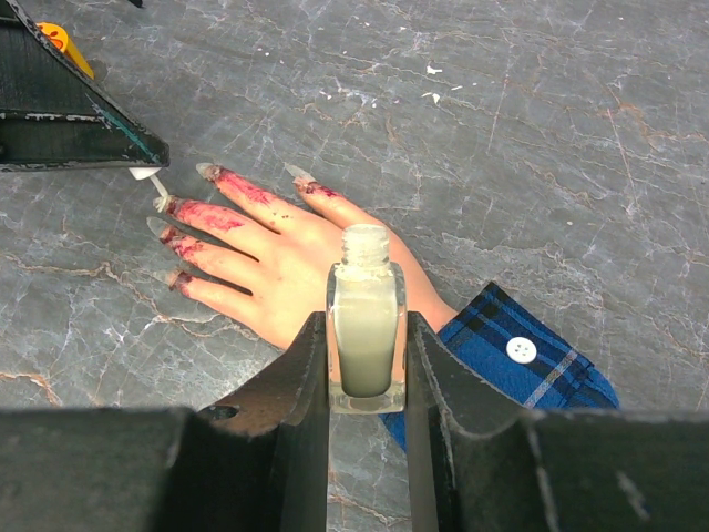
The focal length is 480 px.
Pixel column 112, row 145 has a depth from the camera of 24.5 centimeters.
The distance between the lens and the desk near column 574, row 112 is 31.4 centimeters.
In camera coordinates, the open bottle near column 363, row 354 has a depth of 13.0 centimeters.
